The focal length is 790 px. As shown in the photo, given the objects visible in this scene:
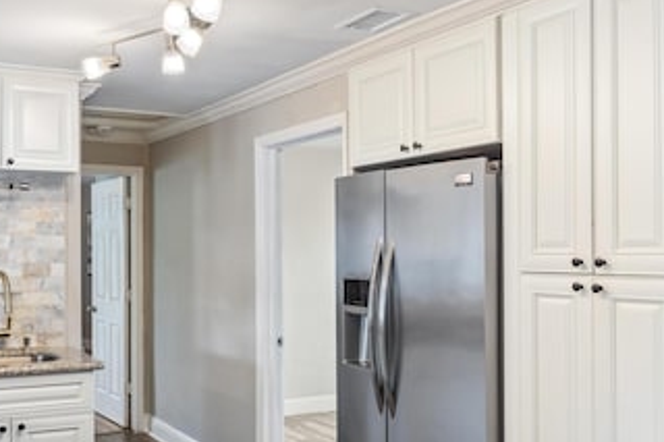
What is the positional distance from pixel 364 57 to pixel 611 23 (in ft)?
4.18

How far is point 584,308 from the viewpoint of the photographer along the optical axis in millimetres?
2592

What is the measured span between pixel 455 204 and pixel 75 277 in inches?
88.7

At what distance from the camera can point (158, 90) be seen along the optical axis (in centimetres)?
442

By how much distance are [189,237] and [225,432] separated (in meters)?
1.33

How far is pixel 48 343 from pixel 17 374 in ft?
2.19

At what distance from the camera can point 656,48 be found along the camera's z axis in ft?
7.90

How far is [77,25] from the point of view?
313 centimetres

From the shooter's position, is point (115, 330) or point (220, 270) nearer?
point (220, 270)

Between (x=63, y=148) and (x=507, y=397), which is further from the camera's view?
(x=63, y=148)

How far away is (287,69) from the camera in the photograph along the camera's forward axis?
13.1 feet

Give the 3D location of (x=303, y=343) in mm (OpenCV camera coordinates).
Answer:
(-254, 1064, 6872)

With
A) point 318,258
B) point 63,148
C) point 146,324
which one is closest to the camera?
point 63,148

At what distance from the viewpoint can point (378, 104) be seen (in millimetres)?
3460

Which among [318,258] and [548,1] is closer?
[548,1]

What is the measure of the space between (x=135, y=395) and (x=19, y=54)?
10.1ft

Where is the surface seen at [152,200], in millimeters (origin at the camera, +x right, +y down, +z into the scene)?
(-1357, -157, 5850)

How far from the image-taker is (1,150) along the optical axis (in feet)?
12.5

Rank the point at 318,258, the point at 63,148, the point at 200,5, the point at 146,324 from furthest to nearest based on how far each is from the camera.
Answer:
the point at 318,258 → the point at 146,324 → the point at 63,148 → the point at 200,5

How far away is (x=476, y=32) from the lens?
2991mm

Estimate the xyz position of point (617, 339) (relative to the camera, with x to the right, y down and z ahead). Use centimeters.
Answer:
(84, 36, 249)

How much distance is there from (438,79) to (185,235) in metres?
2.71

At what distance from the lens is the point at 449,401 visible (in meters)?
2.96
